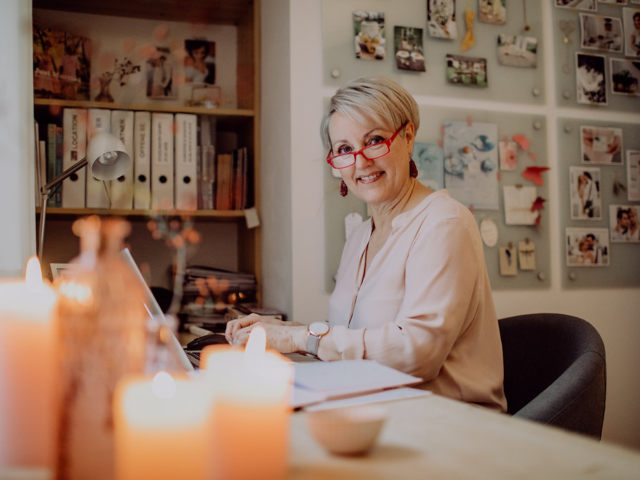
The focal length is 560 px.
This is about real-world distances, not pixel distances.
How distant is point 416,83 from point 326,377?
1560 millimetres

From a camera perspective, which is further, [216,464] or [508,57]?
[508,57]

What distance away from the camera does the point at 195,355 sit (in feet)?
4.51

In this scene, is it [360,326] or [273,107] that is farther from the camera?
[273,107]

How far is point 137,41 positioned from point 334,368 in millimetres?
2136

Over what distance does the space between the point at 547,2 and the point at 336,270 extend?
142 cm

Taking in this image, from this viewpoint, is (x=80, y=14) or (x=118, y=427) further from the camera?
(x=80, y=14)

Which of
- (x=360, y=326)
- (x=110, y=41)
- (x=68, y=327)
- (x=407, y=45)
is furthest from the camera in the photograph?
(x=110, y=41)

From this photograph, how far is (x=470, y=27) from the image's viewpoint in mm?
2180

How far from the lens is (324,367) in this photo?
0.92 meters

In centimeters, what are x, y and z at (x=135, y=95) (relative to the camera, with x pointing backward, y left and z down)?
(-247, 82, -64)

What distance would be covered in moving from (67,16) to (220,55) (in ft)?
2.22

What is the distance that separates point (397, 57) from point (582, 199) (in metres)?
0.96

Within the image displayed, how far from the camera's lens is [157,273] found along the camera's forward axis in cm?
247

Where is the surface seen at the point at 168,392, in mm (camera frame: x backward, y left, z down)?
(-367, 100, 101)

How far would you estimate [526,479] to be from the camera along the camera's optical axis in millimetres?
473

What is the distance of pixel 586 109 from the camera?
232 cm

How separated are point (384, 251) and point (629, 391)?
5.10ft

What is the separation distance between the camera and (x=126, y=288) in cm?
46

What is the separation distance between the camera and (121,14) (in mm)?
2509

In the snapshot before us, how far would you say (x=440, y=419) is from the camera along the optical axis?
0.66m

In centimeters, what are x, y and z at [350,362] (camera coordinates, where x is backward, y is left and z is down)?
(-95, -5, 21)

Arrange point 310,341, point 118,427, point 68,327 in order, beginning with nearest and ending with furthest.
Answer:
point 118,427
point 68,327
point 310,341
